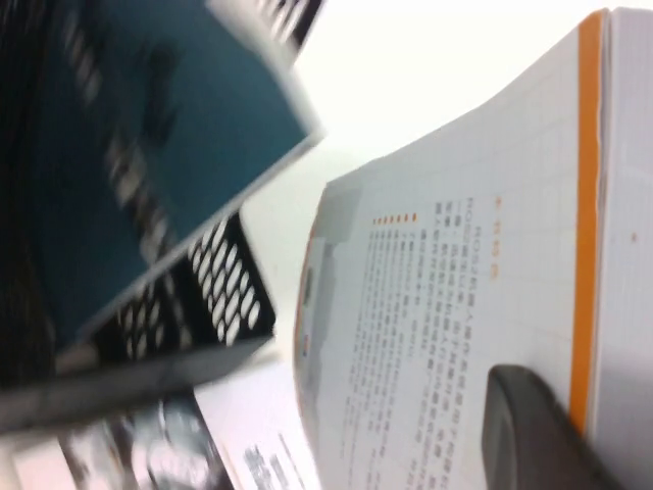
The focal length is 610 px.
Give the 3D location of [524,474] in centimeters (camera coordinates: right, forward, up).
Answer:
(2.5, 7.7, -2.7)

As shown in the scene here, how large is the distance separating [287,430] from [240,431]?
0.049 m

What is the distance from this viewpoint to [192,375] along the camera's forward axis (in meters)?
0.463

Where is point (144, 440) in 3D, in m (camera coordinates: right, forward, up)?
(-0.131, 0.456, -0.138)

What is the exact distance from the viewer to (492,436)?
0.107 meters

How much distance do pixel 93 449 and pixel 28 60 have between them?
0.258 meters

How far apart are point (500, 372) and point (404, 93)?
0.668 meters

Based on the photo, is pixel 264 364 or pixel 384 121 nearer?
pixel 264 364

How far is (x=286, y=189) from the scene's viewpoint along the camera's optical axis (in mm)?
722

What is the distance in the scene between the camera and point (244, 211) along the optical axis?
661mm

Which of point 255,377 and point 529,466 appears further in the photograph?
point 255,377

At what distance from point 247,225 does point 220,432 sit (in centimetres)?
23.3

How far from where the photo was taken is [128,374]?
39.1 cm

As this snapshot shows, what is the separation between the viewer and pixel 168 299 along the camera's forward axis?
514mm

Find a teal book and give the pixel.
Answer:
(154, 153)

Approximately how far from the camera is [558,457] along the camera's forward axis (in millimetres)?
79

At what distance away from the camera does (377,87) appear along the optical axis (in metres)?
0.706

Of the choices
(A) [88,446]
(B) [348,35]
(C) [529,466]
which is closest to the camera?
(C) [529,466]
